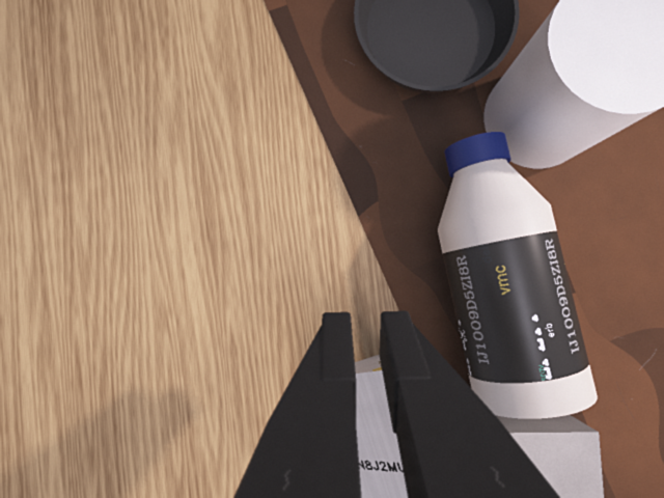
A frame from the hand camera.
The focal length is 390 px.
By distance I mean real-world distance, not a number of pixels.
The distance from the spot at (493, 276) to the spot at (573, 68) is 8.9 cm.
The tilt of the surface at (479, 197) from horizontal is 39°.
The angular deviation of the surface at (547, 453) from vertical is 90°.
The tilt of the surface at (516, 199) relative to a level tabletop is 29°.
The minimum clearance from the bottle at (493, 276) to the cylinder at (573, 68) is 0.7 cm.
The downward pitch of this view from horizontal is 85°.
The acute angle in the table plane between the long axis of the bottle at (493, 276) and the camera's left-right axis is 79°.
